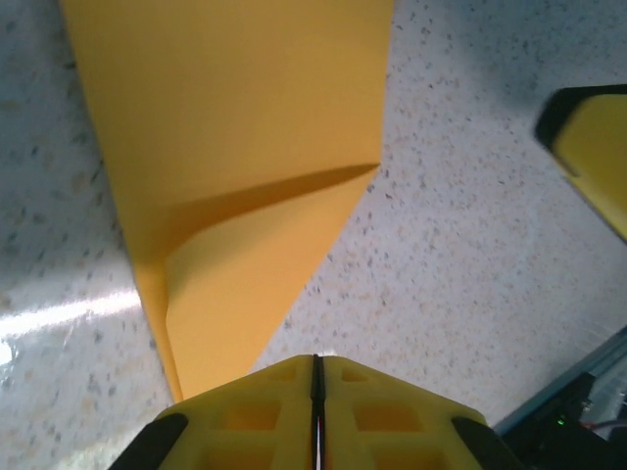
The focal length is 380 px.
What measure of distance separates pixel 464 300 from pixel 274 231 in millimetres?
146

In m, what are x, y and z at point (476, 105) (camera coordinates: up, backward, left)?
(0.061, -0.178, -0.077)

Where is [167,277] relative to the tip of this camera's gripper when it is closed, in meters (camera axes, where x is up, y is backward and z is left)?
(0.021, -0.028, 0.048)

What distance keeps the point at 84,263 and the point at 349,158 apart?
0.095 metres

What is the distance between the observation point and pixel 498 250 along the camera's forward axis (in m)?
0.233

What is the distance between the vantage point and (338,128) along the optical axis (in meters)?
0.139

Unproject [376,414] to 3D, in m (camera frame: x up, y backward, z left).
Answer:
(-0.033, -0.070, -0.012)

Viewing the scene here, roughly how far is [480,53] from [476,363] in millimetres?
204

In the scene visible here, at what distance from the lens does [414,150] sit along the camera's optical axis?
16.4 cm

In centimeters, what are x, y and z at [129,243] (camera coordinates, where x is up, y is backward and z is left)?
(-0.3, -11.1, 5.4)

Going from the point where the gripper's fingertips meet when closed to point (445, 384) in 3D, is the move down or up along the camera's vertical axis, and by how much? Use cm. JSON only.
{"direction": "down", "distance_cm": 6.5}

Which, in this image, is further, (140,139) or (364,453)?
(140,139)

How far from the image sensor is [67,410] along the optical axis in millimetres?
117

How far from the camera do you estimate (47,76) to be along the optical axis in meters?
0.089

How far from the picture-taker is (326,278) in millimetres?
160

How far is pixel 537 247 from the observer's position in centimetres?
26.3

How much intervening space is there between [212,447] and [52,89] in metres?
0.088

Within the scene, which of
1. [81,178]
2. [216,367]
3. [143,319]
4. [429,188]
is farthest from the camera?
[429,188]

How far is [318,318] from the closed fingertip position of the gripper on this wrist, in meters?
0.072

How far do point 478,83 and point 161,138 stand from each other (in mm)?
143

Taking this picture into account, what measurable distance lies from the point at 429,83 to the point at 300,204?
0.075 meters

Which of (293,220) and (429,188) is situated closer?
(293,220)

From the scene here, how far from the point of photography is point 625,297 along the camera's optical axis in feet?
1.424

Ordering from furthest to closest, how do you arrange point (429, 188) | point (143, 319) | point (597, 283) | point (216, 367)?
point (597, 283)
point (429, 188)
point (216, 367)
point (143, 319)

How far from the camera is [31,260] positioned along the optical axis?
0.099m

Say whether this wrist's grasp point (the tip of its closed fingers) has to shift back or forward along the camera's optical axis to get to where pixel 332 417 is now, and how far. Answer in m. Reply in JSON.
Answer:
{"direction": "back", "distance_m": 0.032}

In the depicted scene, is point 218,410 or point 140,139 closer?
point 218,410
